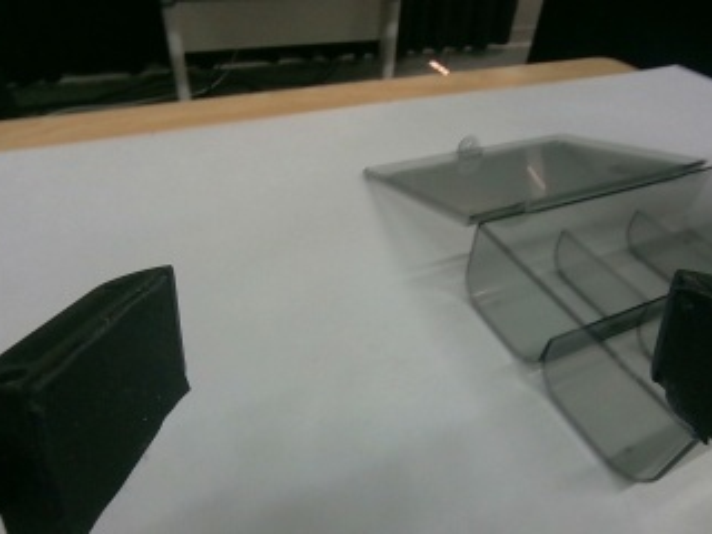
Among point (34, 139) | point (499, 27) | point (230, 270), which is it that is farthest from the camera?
point (499, 27)

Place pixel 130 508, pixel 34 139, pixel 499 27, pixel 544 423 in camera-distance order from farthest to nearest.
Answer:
1. pixel 499 27
2. pixel 34 139
3. pixel 544 423
4. pixel 130 508

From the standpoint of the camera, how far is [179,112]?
428 millimetres

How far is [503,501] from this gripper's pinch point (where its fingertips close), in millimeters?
105

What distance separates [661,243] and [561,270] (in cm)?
8.2

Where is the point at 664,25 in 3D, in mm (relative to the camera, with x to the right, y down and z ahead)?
(658, -516, 1000)

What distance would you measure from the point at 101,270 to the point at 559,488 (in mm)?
231

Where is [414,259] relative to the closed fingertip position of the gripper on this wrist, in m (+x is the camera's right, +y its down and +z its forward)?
(0.019, -0.011, 0.158)

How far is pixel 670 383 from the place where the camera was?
0.08 metres

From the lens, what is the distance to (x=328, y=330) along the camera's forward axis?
8.93 inches

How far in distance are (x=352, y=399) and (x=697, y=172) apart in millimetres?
260

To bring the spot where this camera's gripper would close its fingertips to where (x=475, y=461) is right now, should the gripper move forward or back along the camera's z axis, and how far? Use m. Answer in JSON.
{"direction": "forward", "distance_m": 0.069}

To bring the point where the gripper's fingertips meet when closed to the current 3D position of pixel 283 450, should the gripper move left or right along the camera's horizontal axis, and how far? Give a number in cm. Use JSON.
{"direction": "left", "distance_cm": 4.1}

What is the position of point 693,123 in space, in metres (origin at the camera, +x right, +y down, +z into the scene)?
(0.320, -0.136, 0.444)

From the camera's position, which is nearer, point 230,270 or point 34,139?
point 230,270

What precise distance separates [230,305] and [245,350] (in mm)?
29

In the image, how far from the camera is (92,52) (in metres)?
1.81

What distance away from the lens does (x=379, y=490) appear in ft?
0.56

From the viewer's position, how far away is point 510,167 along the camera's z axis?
35.6cm

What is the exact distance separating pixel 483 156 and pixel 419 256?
0.14 metres

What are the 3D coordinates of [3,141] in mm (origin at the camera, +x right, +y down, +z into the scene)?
(-266, -95, 368)

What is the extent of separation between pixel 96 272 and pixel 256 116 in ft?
0.77

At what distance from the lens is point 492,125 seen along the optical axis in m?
0.41

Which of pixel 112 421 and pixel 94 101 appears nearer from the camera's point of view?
pixel 112 421

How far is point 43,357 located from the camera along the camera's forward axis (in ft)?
0.20

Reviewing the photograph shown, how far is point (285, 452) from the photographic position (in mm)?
180

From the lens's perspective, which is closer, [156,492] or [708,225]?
[156,492]
